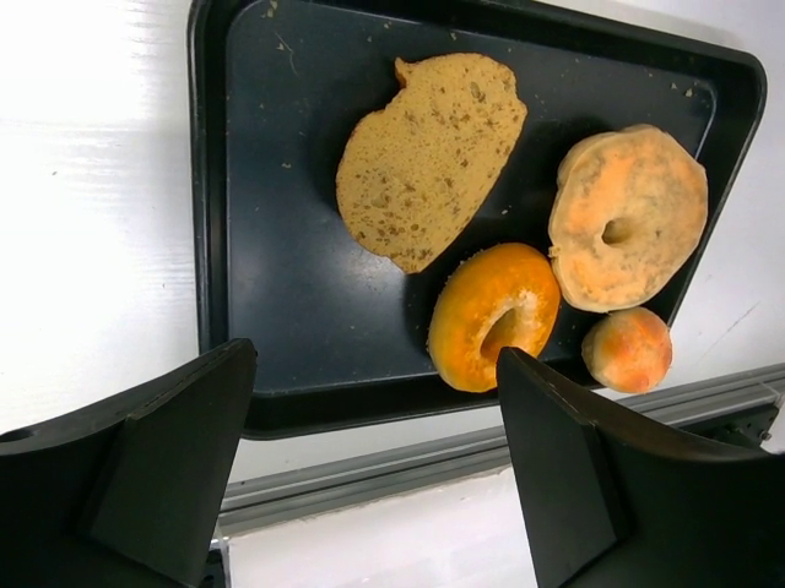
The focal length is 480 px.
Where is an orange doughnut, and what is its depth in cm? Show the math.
Pixel: (497, 303)
Edge pixels: (433, 360), (551, 270)
Apparent span = sqrt((551 - 433)**2 + (360 - 270)**2) = 148 px
Actual span ~ 8.8 cm
Distance = focal length * actual span / apparent span = 480 * 8.8 / 148 = 28.5 cm
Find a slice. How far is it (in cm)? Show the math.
Pixel: (423, 159)
Edge pixels: (369, 248), (484, 56)
Apparent span = sqrt((484 - 369)**2 + (248 - 56)**2) = 224 px
Actual span ~ 10.5 cm
Distance = focal length * actual span / apparent span = 480 * 10.5 / 224 = 22.5 cm
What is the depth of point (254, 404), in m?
0.284
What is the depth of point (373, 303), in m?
0.289
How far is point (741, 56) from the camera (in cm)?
27.8
